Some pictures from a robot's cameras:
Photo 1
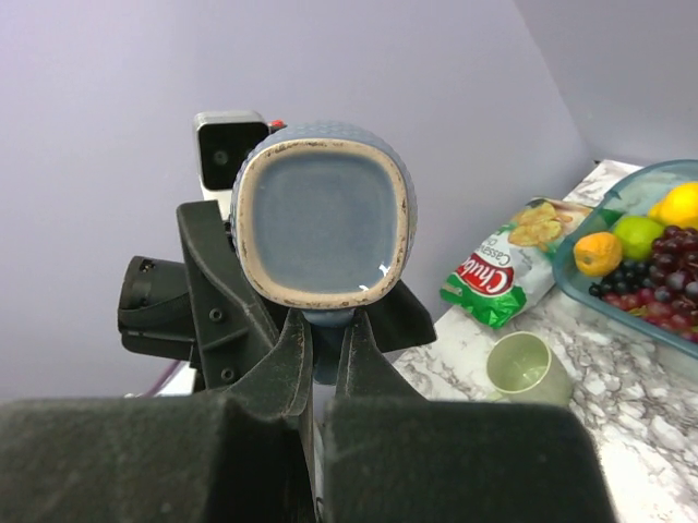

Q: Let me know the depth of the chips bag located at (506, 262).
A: around 25.9 in
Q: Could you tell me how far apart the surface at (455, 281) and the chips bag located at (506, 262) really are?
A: around 4.1 in
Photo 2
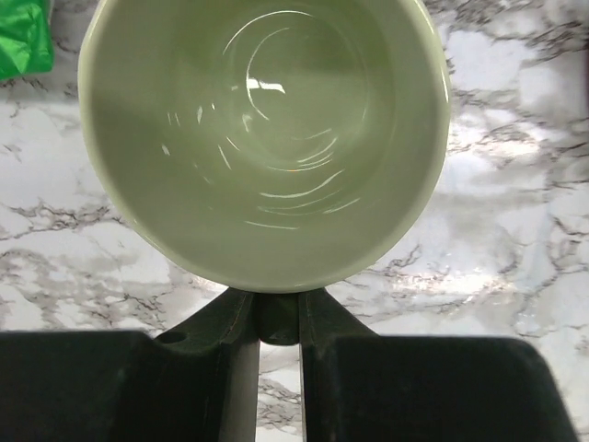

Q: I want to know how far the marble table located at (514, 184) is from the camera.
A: around 10.9 in
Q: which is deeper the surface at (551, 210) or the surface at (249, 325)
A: the surface at (551, 210)
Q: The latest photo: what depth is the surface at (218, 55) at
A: around 5.7 in
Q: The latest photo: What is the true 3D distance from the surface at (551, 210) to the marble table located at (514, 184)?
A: around 1.4 in
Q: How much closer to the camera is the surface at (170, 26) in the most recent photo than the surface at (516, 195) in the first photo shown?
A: 27.5 in
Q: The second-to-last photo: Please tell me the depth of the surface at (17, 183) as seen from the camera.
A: around 21.3 in
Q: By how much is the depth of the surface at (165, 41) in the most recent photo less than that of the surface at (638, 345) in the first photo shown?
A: 17.3 in
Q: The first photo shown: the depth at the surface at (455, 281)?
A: around 28.9 in
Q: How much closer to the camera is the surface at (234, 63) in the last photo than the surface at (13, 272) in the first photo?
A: 16.7 in
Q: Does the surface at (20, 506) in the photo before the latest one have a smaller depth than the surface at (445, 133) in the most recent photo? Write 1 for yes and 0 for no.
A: 1
